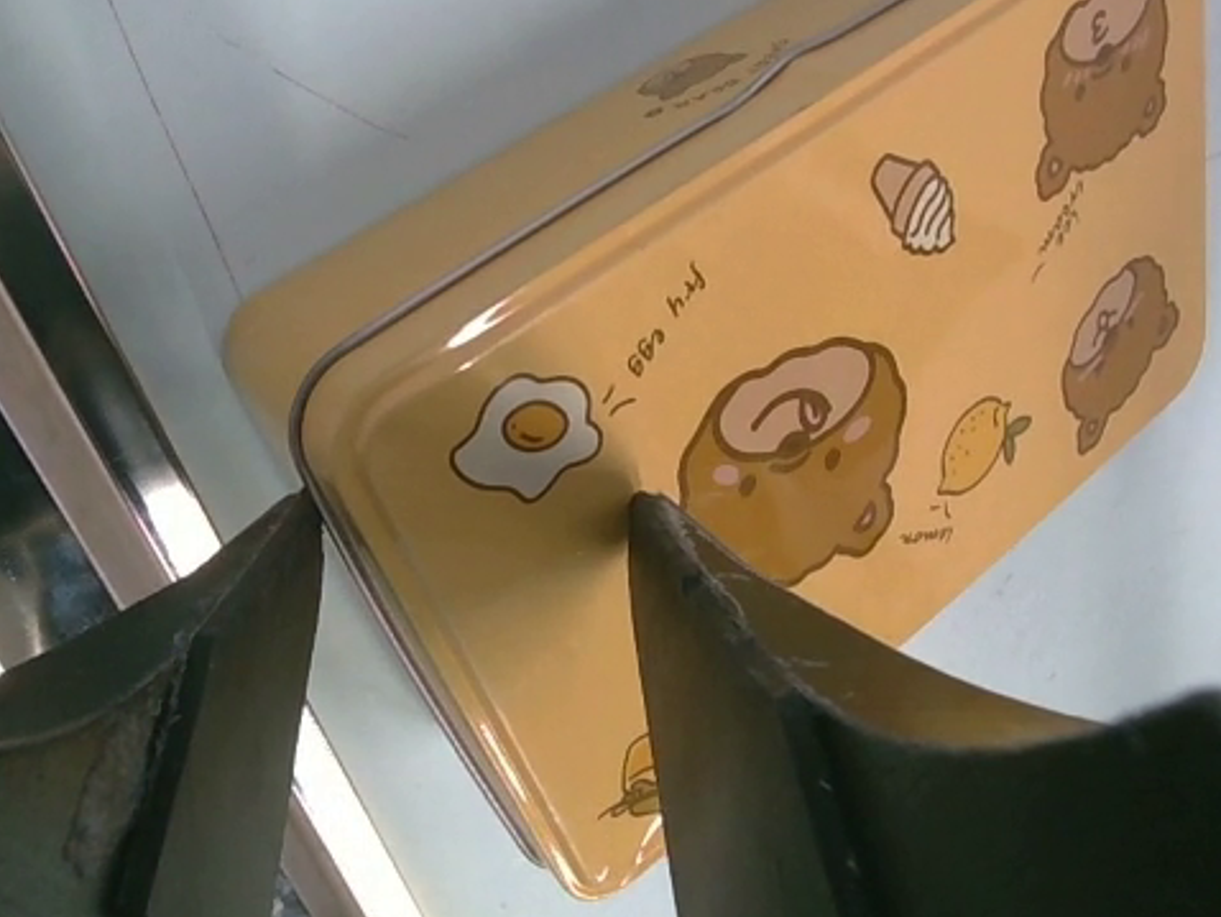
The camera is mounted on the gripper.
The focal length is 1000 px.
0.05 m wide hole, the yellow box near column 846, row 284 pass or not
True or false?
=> False.
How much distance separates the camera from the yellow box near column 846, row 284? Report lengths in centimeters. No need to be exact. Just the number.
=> 16
